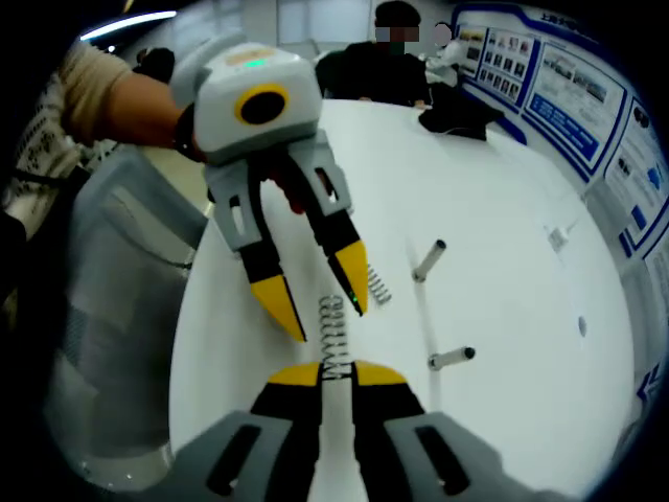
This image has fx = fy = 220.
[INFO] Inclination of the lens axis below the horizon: 56°
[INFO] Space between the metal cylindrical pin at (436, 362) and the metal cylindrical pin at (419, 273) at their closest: 7.7 centimetres
